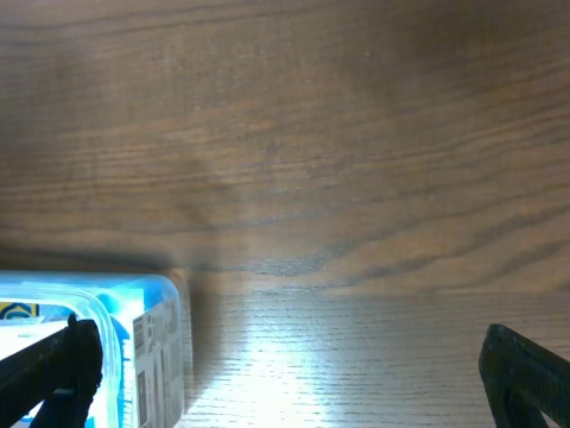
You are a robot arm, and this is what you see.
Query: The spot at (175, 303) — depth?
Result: 27.5 cm, roughly.
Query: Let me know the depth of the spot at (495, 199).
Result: It's 23.3 cm away.
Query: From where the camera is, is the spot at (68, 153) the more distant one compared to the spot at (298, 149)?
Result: Yes
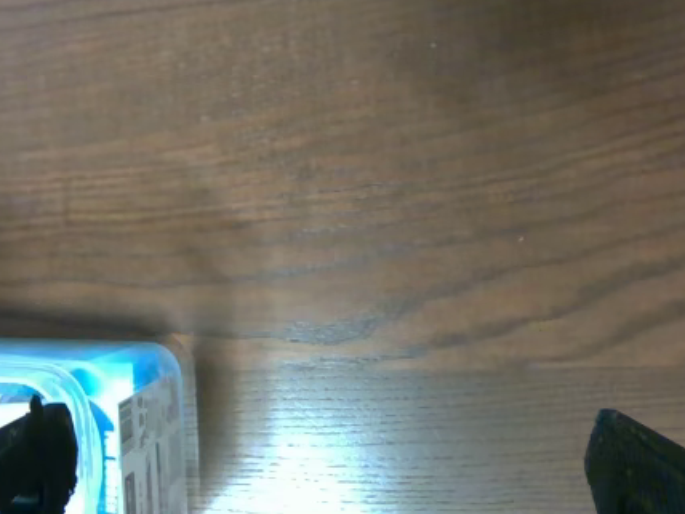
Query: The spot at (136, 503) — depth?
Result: 22.7 cm, roughly.
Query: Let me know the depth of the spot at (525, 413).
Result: It's 24.7 cm away.
